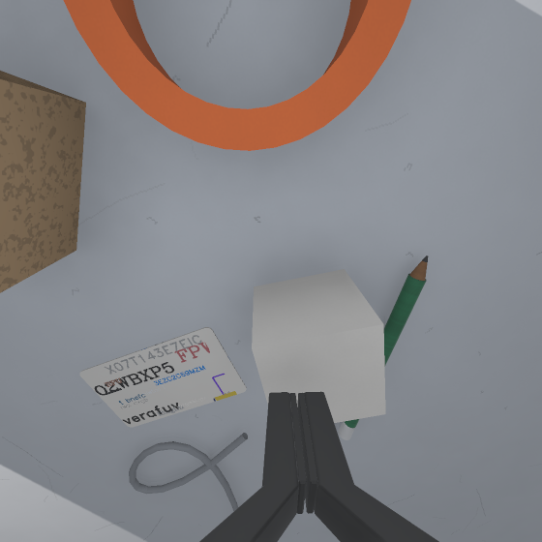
camera depth of the pen @ 396,324 (cm): 14.4
estimated depth of the card @ 165,377 (cm): 16.2
the block @ 320,343 to the spot at pixel 86,225 straight line (cm): 11.6
the pen @ 396,324 ↔ the spot at pixel 325,148 distance (cm): 9.7
